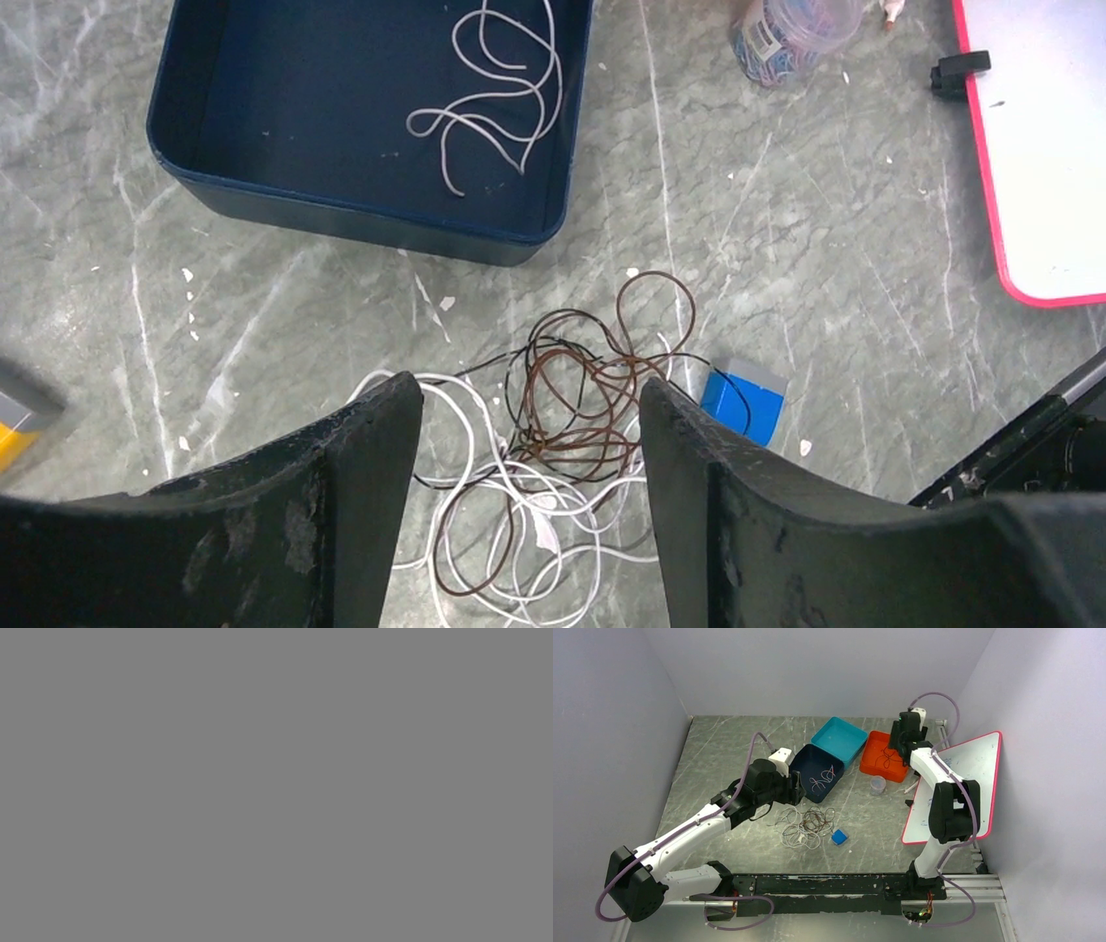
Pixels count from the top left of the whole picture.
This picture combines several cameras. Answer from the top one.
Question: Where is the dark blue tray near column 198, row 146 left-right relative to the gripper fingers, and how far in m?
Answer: 0.175 metres to the left

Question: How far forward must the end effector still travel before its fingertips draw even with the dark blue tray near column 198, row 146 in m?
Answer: 0.163 metres

